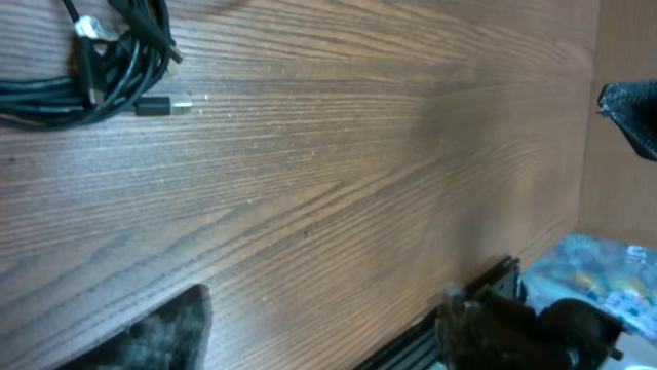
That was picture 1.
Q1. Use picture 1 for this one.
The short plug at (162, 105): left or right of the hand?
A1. left

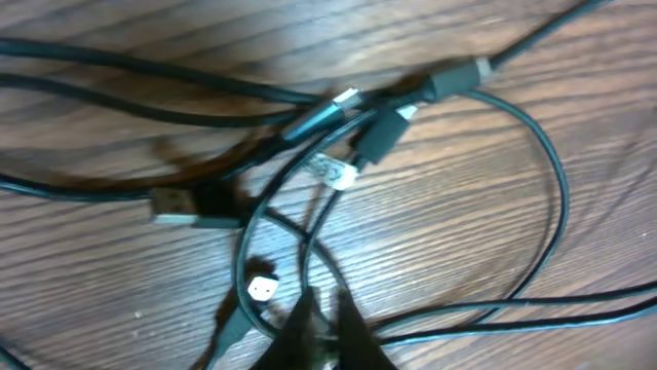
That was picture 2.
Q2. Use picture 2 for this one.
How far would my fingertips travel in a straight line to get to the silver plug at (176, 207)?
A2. 56 mm

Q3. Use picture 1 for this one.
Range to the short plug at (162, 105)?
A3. 196 mm

